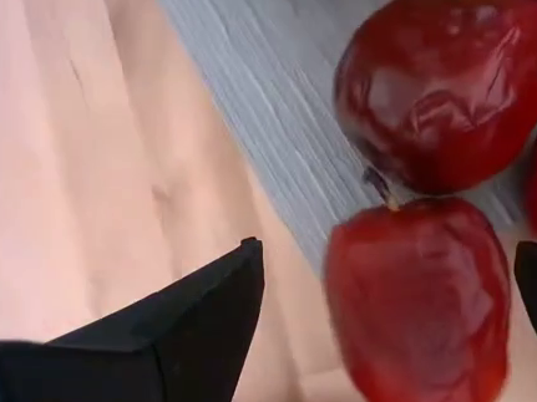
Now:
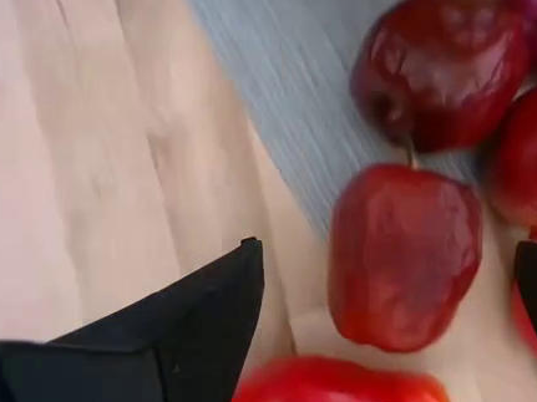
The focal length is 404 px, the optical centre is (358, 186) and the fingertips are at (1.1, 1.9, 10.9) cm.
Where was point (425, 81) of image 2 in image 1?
[402, 109]
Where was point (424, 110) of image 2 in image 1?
[404, 146]
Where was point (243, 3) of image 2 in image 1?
[237, 41]
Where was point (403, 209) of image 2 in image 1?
[380, 262]
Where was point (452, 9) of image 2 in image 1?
[437, 8]
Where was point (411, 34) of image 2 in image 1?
[382, 53]
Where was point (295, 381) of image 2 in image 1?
out of view
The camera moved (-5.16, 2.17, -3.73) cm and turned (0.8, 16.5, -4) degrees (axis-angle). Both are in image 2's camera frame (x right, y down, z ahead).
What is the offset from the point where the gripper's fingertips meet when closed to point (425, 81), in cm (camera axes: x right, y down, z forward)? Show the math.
Same point in image 1: (402, 109)
Lens distortion: small
With the camera's turn undone = (402, 109) rotated by (-0.8, -16.5, 4) degrees = (290, 113)
Shift in x = 290 - 425 = -135 px
Pixels from centre = 290 - 358 = -68 px
Depth = (focal length * move right - pixels from centre * move ahead) / shift = (404 * (-5.16) - (-68) * (-3.73)) / (-135) = (-2084.64 - 253.64) / (-135) = -2338.28 / (-135) = 17.3 cm
Right of the camera = (x - centre x) * depth / focal length = (425 - 358) * 17.3 / 404 = 2.9 cm
Down from the camera = (y - centre y) * depth / focal length = (81 - 186) * 17.3 / 404 = -4.5 cm
Offset = (right, down, depth) - fingertips = (2.9, -4.5, 17.3) - (1.1, 1.9, 10.9) = (1.8, -6.4, 6.4) cm
Between the fingers? no
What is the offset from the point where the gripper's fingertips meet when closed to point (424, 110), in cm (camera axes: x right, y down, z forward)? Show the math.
Same point in image 1: (404, 146)
Lens distortion: small
With the camera's turn undone = (404, 146) rotated by (-0.8, -16.5, 4) degrees = (289, 151)
Shift in x = 289 - 424 = -135 px
Pixels from centre = 289 - 358 = -69 px
Depth = (focal length * move right - pixels from centre * move ahead) / shift = (404 * (-5.16) - (-69) * (-3.73)) / (-135) = (-2084.64 - 257.37) / (-135) = -2342.01 / (-135) = 17.3 cm
Right of the camera = (x - centre x) * depth / focal length = (424 - 358) * 17.3 / 404 = 2.8 cm
Down from the camera = (y - centre y) * depth / focal length = (110 - 186) * 17.3 / 404 = -3.3 cm
Offset = (right, down, depth) - fingertips = (2.8, -3.3, 17.3) - (1.1, 1.9, 10.9) = (1.7, -5.2, 6.4) cm
Between the fingers? no
